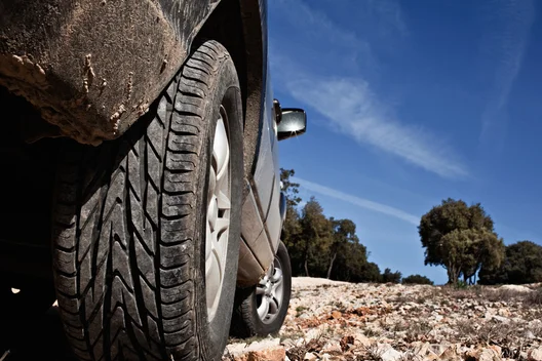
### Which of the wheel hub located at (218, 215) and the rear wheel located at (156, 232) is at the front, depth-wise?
rear wheel

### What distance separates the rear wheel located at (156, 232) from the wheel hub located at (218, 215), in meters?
0.44

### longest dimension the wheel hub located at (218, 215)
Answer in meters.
0.51

